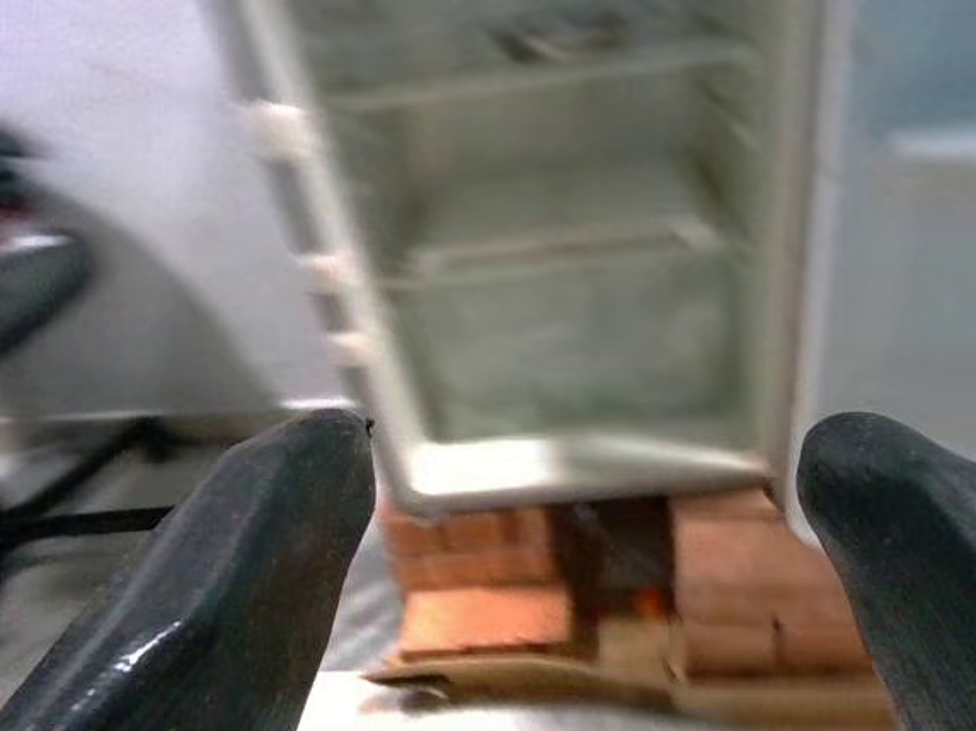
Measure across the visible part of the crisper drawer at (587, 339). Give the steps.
True size ~ 37.5 cm
Opposite edges: (413, 357), (736, 325)
Size in pixels = sqrt((736 - 413)**2 + (357 - 325)**2) = 325 px
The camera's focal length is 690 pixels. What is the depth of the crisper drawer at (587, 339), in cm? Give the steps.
Distance = focal length * true size / size in pixels = 690 * 37.5 / 325 = 79.6 cm
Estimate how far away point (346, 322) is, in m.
0.667
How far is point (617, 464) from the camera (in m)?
0.812
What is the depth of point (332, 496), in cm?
8.5
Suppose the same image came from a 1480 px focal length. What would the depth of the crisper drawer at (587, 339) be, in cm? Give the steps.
Distance = focal length * true size / size in pixels = 1480 * 37.5 / 325 = 170.8 cm
